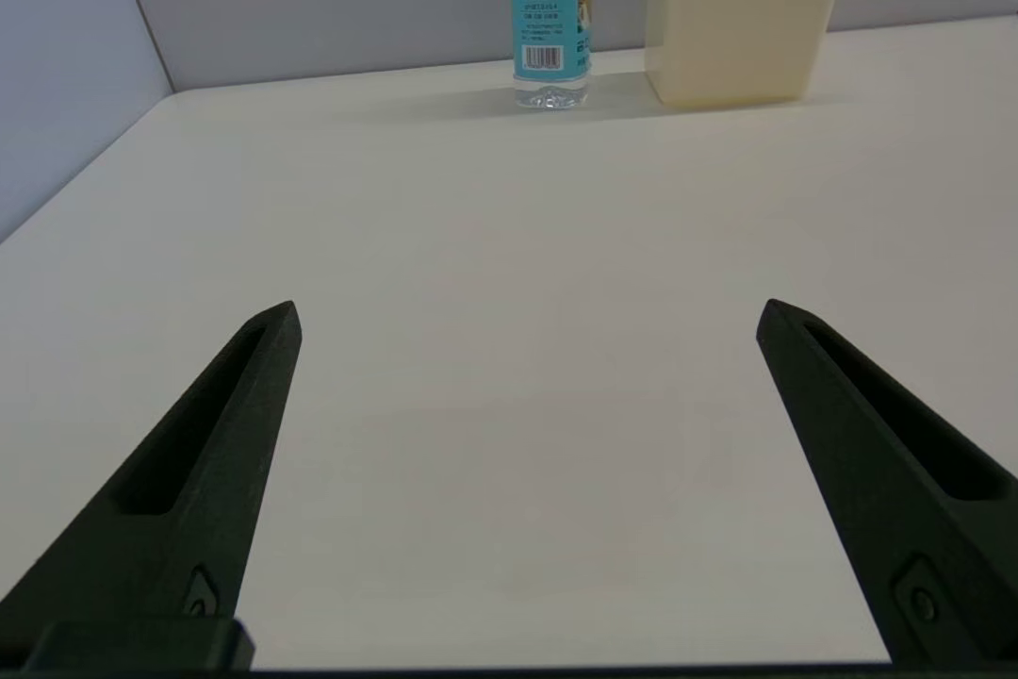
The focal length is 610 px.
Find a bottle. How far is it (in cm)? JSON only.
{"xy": [555, 76], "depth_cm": 45.7}
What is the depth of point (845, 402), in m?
0.09
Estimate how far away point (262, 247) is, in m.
0.36
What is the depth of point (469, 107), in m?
0.50
